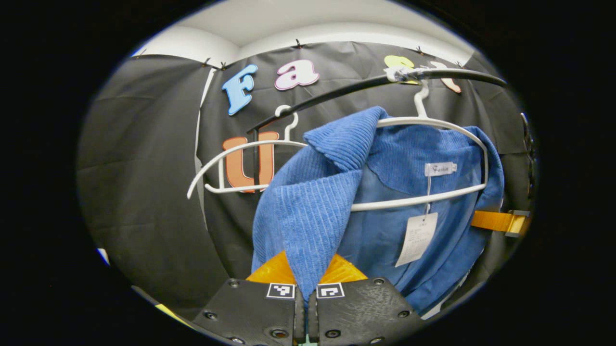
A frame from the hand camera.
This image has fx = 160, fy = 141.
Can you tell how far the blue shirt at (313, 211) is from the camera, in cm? Close to 9.9 cm.
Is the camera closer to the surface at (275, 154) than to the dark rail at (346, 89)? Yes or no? no
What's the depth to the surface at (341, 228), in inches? Roughly 3.7 in from the viewpoint.
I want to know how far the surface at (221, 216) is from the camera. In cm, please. Maybe 67.3 cm.
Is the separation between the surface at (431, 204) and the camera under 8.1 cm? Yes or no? no
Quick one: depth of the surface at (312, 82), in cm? Roughly 58.1 cm from the viewpoint.
